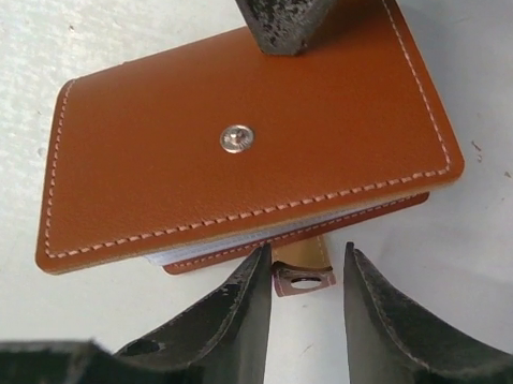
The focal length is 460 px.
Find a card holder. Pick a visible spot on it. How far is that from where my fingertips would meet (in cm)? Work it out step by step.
Where the fingertips would meet: pixel (305, 257), depth ~ 14.9 cm
Card holder: pixel (175, 191), depth ~ 11.7 cm
Ahead = object depth - fingertip depth = 11.7 - 14.9 = -3.2 cm
Right of the fingertips ~ -3.3 cm
Down from the fingertips ~ -2.0 cm
Distance = sqrt(ahead**2 + right**2 + down**2) = sqrt((-3.2)**2 + (-3.3)**2 + (-2.0)**2) = 5.0 cm
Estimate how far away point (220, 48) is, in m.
0.138
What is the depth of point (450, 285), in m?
0.182
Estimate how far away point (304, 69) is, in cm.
12.9
